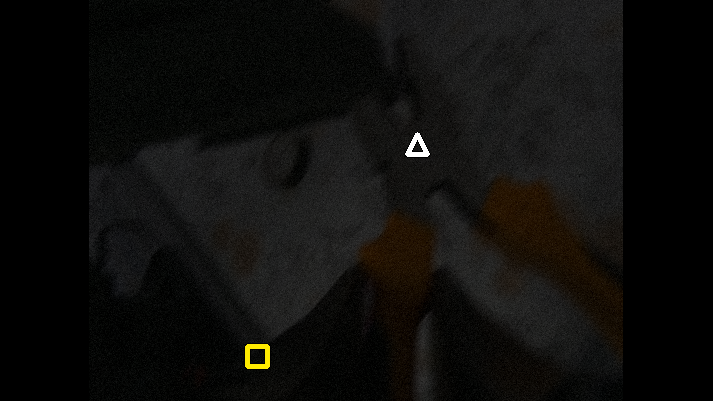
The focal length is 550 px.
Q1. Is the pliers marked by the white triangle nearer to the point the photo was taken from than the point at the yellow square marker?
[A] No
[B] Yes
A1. A

